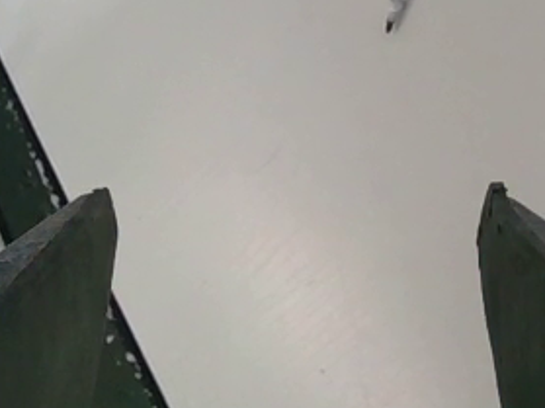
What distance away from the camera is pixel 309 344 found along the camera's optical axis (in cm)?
40.0

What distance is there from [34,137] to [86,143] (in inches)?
1.96

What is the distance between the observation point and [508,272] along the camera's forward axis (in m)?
0.127

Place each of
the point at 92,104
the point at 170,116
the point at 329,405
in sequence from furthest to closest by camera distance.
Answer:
1. the point at 92,104
2. the point at 170,116
3. the point at 329,405

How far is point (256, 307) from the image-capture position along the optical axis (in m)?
0.419

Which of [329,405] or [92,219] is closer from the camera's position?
[92,219]

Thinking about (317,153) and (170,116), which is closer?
(317,153)

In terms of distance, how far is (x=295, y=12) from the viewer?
1.428 feet

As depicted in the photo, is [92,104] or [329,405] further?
[92,104]

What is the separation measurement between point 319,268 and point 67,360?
28.7cm

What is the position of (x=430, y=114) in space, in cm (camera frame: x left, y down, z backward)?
(-7.3, -4.2, -38.4)

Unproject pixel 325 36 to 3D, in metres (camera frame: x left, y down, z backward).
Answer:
(-0.027, -0.086, -0.422)

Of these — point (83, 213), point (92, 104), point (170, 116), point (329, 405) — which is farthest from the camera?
point (92, 104)

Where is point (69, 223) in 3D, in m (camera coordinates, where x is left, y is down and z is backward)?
(0.030, 0.003, -0.126)

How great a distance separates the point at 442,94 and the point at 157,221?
172 millimetres

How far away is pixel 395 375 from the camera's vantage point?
1.229 feet

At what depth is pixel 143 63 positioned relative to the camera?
488mm

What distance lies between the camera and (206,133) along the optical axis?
1.489ft

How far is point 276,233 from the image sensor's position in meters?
0.419

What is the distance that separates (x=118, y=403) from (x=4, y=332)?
1.224 feet

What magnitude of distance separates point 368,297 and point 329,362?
1.37 inches

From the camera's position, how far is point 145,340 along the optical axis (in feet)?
1.488
